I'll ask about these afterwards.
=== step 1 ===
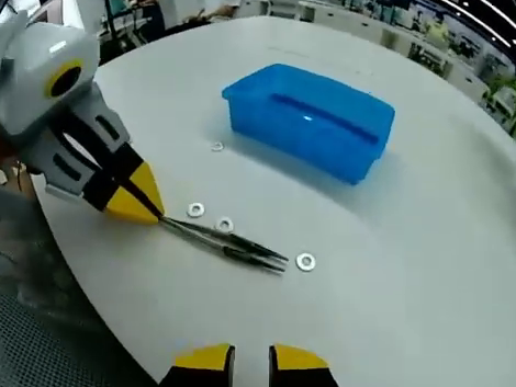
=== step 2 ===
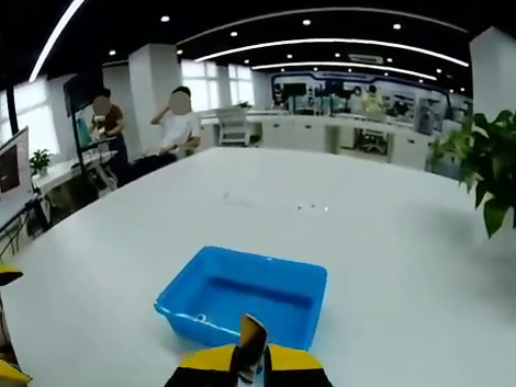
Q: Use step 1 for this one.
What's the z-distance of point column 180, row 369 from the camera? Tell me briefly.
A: About 6.3 cm from the camera.
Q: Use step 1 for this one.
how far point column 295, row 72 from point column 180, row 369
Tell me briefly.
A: Around 31.8 cm.
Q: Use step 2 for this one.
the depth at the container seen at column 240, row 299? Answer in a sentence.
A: It's roughly 27.5 cm from the lens.
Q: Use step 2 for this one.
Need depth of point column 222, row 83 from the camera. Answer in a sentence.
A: The camera is 565.6 cm from point column 222, row 83.
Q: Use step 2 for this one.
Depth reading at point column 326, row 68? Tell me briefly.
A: Roughly 498.3 cm from the viewpoint.
